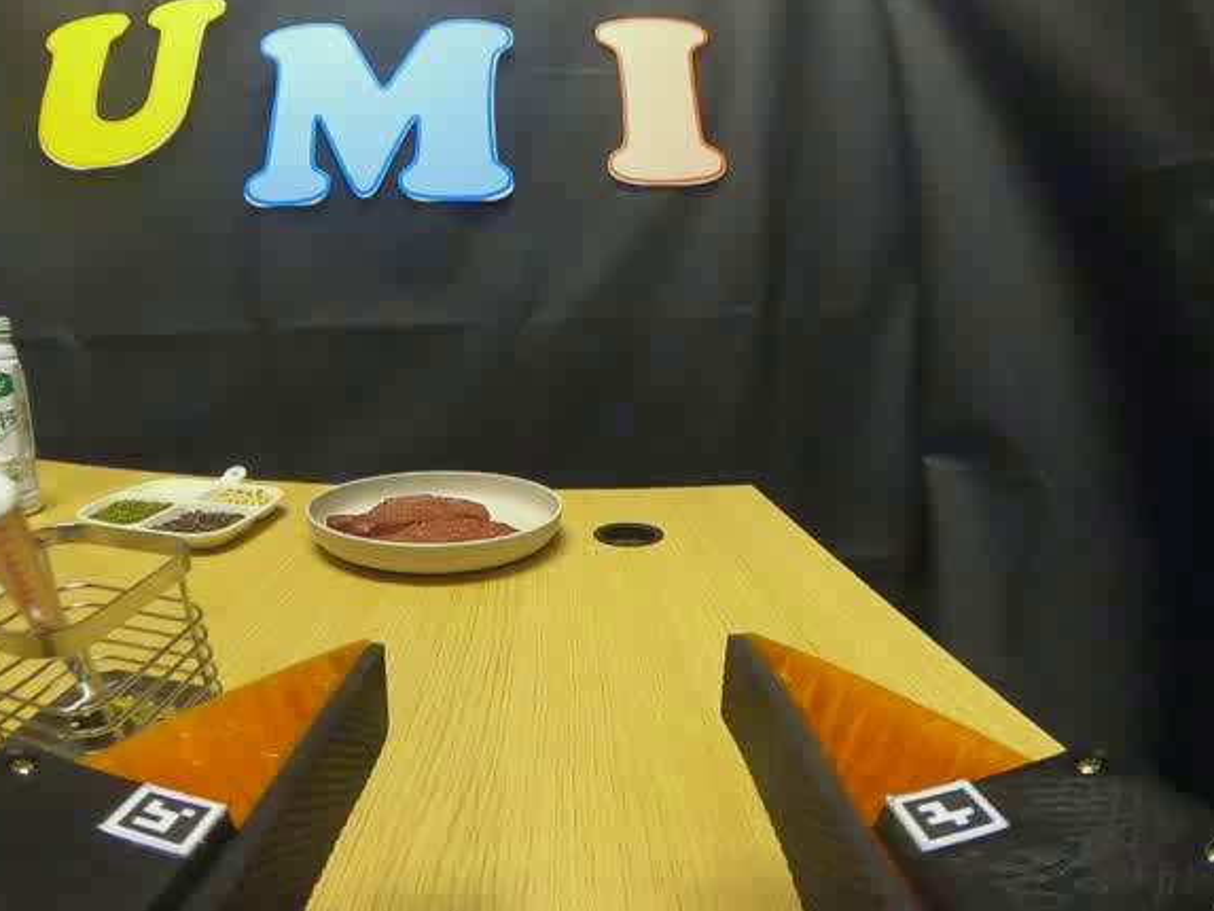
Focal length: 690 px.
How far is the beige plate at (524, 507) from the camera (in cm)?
55.6
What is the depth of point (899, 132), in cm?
83.0
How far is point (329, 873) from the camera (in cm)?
14.9
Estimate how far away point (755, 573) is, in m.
0.446
